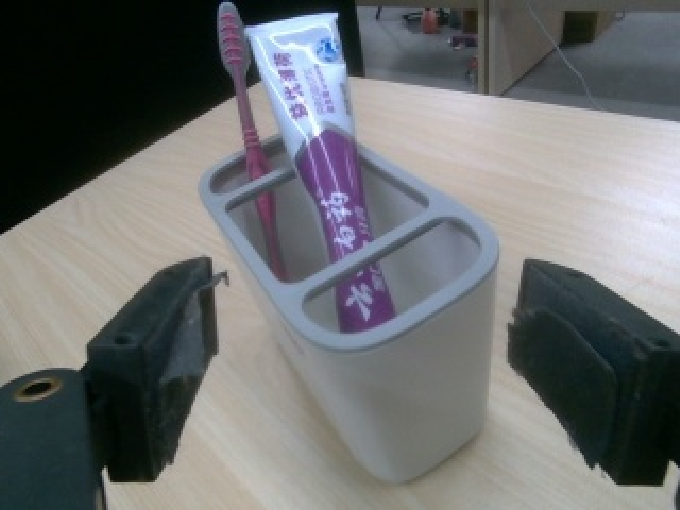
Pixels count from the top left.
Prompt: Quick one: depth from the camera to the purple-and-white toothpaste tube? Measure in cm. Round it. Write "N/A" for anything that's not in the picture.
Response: 20 centimeters

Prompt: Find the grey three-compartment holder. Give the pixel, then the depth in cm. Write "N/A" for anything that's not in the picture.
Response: (394,372), 15 centimeters

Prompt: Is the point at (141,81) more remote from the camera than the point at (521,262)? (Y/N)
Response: Y

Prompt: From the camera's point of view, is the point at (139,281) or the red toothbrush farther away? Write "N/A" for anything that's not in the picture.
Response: The point at (139,281)

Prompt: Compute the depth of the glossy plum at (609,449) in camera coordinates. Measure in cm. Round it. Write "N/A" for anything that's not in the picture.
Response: N/A

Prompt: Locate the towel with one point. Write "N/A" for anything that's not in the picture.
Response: N/A

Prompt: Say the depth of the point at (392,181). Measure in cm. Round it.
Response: 21 centimeters

